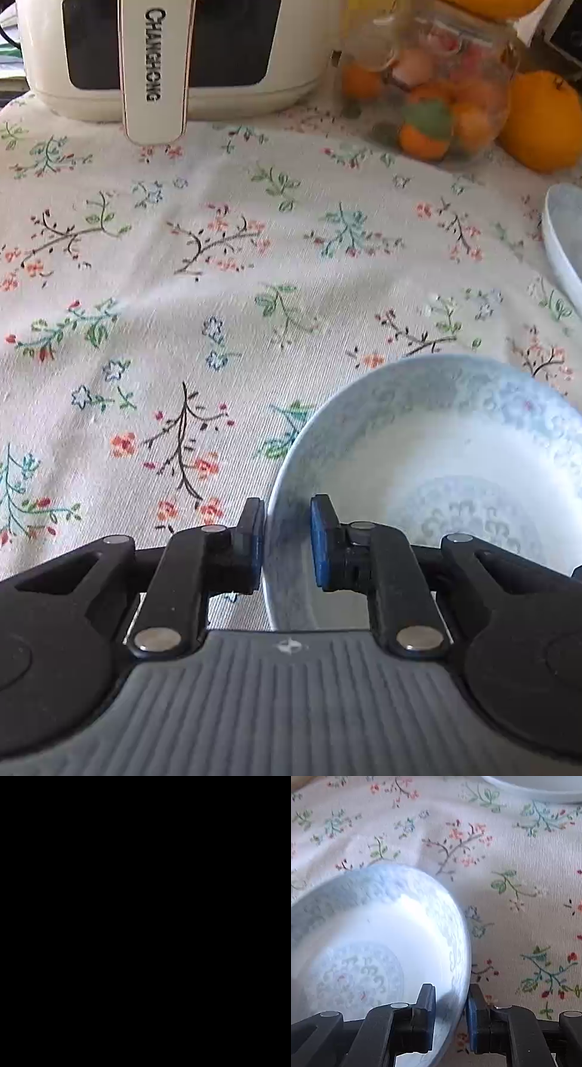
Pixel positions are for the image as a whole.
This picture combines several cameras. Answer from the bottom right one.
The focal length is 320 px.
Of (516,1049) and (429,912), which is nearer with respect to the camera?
(516,1049)

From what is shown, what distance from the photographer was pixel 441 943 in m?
0.166

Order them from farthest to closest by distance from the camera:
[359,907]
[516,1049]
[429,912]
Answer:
[359,907], [429,912], [516,1049]

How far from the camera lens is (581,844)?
213 mm

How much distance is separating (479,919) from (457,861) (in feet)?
0.172

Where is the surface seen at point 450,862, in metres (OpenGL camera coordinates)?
(0.010, 0.044, -0.240)

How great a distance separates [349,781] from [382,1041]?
321 millimetres

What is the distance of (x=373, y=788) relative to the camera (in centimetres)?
31.1

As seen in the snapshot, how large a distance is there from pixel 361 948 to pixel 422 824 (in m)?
0.127

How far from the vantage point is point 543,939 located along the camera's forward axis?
0.191 m

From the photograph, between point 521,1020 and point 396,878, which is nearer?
point 521,1020

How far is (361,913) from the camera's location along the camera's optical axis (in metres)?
0.198

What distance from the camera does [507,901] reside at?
0.211 meters

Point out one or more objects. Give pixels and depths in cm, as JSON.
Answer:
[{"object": "blue-patterned deep plate", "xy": [362, 926], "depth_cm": 19.5}]

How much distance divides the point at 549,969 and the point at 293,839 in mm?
287

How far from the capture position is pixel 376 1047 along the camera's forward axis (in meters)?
0.073

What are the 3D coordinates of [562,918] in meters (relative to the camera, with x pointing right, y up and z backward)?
(0.080, 0.002, -0.195)

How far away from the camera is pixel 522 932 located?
0.198 metres
